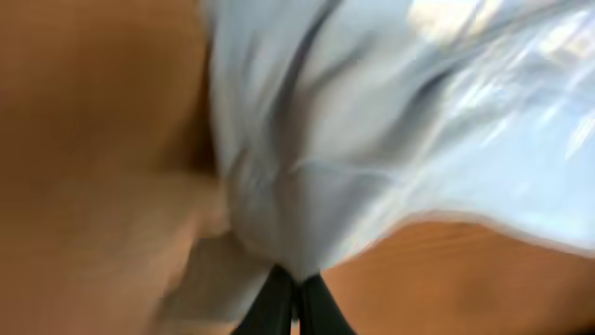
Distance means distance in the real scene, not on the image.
point-to-point distance the spot at pixel (405, 261)–the spot at pixel (137, 206)	26.3 centimetres
the spot at pixel (104, 106) ↔ the spot at pixel (557, 186) distance	42.8 centimetres
depth to the spot at pixel (137, 206)	22.5 centimetres
